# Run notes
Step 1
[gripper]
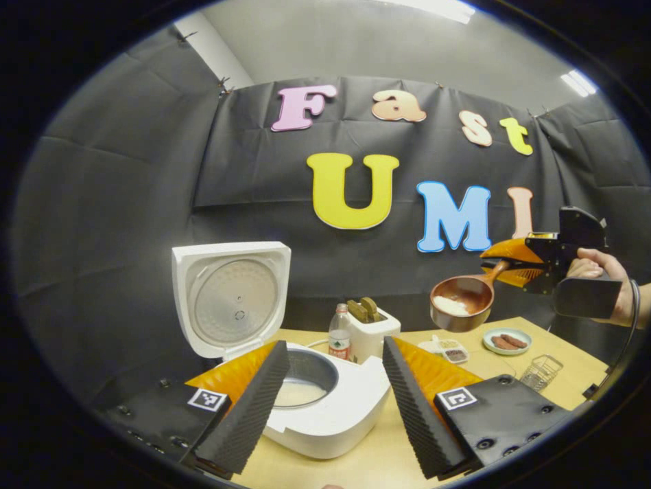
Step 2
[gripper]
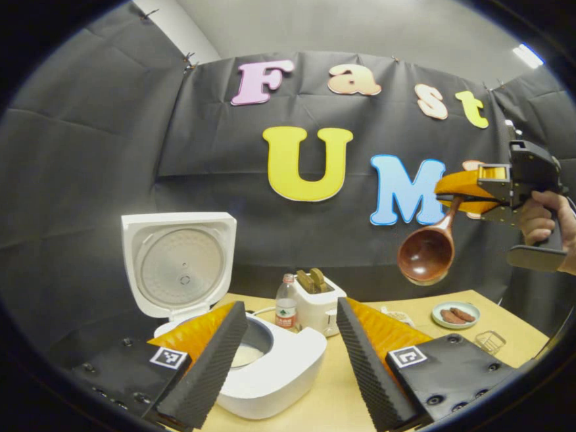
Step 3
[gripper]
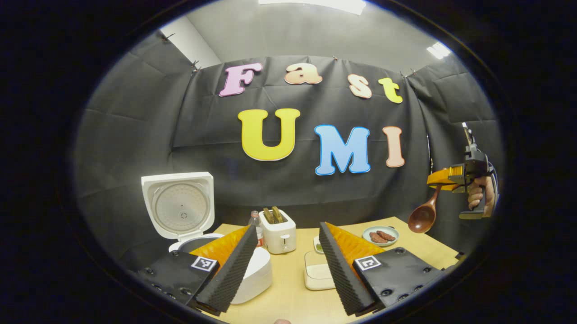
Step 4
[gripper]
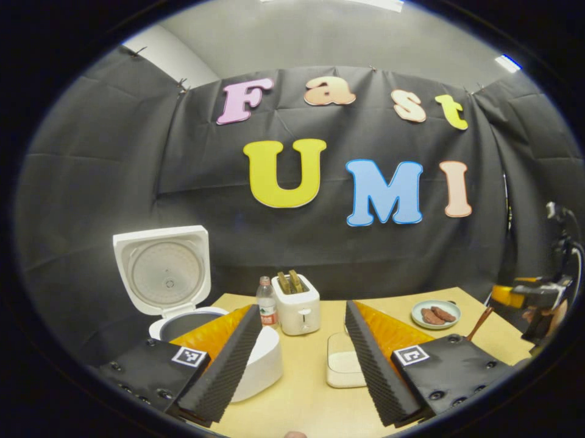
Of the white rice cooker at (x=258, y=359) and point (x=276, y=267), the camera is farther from point (x=276, y=267).
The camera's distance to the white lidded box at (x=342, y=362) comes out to 39.4 centimetres.
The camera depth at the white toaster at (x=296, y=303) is 56.7 centimetres.
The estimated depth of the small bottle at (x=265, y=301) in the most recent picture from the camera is 62.0 centimetres.
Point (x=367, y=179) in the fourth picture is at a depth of 78.1 centimetres.
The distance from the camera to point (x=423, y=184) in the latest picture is 75.1 centimetres.
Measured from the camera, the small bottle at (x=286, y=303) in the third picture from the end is 60.8 centimetres away.
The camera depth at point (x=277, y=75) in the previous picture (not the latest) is 81.0 centimetres.
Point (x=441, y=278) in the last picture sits 76.9 centimetres from the camera.
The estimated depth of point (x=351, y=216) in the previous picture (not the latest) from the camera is 85.2 centimetres.
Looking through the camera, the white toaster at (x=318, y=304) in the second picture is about 55.9 centimetres away.
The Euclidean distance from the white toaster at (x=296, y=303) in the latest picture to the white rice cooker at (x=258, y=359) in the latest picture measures 31.6 centimetres.
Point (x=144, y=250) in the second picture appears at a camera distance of 31.3 centimetres.
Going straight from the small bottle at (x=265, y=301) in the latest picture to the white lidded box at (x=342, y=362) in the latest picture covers 35.1 centimetres.
